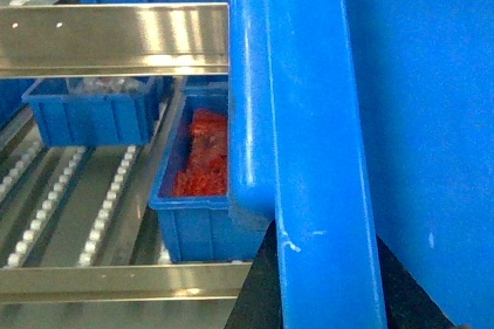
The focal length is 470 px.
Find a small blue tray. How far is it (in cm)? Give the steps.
Position in the image: (93, 111)
Edges: (34, 112), (155, 111)
Apparent span = √((155 - 34)² + (112 - 111)²) = 121 px
Real span ≈ 33.7 cm
Distance from the camera = focal length × real span / apparent span = 470 × 33.7 / 121 = 130.9 cm
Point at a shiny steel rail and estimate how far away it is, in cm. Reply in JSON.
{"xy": [50, 38], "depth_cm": 62.9}
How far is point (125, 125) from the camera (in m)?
1.361
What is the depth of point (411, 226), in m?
0.223
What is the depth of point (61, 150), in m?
1.382
